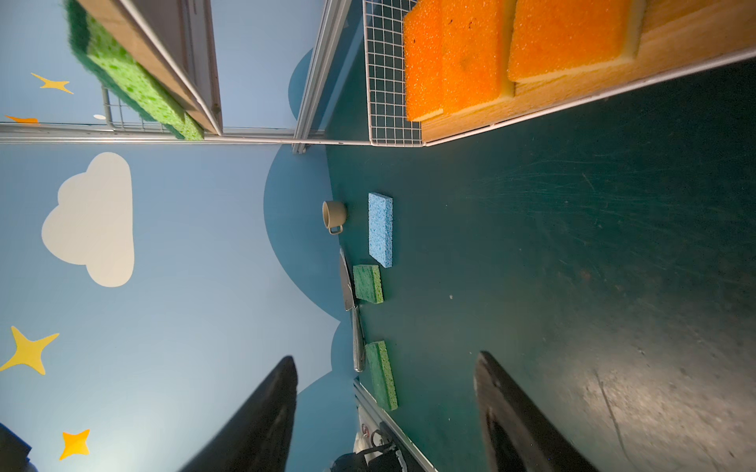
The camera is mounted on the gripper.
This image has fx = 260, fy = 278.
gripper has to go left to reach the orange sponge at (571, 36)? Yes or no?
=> no
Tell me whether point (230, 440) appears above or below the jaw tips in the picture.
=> below
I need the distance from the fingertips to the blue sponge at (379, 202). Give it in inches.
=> 15.5 inches
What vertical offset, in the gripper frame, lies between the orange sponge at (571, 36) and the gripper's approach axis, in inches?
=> up 4.3 inches
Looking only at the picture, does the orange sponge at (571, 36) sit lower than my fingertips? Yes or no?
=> no
